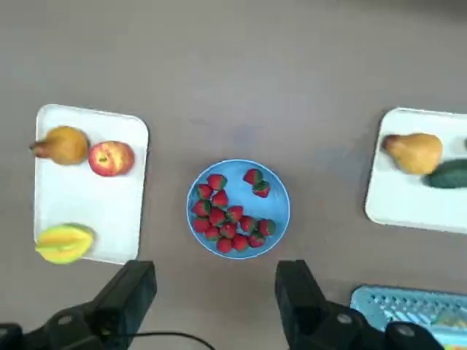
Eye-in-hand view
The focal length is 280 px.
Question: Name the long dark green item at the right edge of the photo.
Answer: A cucumber

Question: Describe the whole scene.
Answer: Several kinds of produce are set out on a plain grey-brown surface, seen from above. A white tray on the left holds a pear, a red and yellow apple and a yellow fruit, a round blue dish in the middle is full of strawberries, and a white tray on the right holds a pear and a dark green cucumber. Black gripper parts reach in from the bottom, with part of a light blue basket at the lower right.

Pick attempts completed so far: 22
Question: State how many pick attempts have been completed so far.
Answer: So far, 22 pick attempts have been completed.

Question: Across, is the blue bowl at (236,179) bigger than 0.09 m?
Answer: Yes.

